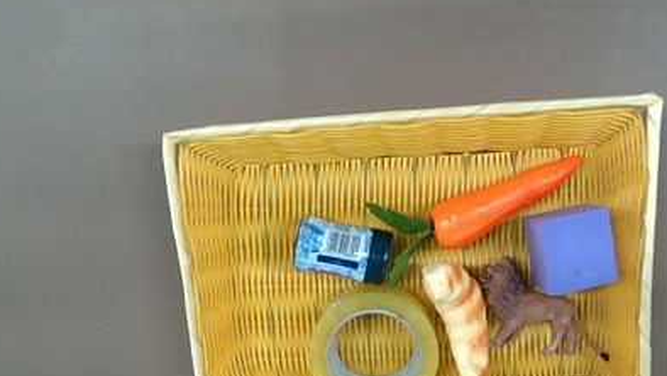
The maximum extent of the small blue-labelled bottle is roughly 0.078 metres.
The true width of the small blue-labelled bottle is 0.042 metres.
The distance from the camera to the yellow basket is 0.570 metres.
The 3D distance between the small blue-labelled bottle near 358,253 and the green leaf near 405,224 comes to 0.050 metres.
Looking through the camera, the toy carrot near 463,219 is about 0.548 metres away.
